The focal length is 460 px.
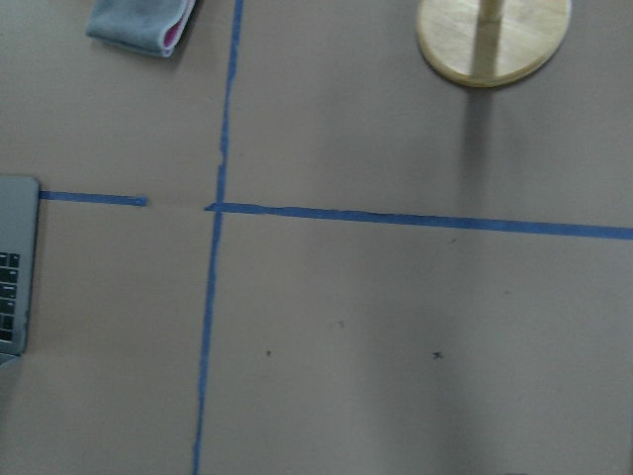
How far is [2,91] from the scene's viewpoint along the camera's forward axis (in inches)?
22.95

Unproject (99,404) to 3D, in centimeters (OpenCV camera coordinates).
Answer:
(-24.6, 19.0, 51.5)

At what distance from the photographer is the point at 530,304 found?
40.3cm

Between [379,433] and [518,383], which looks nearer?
[518,383]

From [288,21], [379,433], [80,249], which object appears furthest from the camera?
[80,249]

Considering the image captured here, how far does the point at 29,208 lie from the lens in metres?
0.548

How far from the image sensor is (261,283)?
1.547 ft

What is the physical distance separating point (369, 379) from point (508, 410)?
0.410ft

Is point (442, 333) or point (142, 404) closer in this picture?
point (442, 333)

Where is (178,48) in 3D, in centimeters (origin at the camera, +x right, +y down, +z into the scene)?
(-15.7, -21.1, 51.6)

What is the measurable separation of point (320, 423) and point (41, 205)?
417mm

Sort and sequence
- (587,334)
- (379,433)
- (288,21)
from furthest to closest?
(288,21)
(379,433)
(587,334)

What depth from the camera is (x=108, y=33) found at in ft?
1.709

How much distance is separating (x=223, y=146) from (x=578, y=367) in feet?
1.311

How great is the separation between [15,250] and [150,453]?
0.951ft

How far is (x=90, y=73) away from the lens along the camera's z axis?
0.548 metres

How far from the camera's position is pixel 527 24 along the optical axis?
16.07 inches

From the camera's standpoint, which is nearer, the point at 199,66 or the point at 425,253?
the point at 425,253

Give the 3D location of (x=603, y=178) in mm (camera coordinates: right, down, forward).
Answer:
(247, -50, 394)

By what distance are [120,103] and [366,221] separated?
0.323 meters

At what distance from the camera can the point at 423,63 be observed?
0.441 metres

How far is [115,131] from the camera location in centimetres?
53.3

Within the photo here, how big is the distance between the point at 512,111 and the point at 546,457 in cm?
30.6
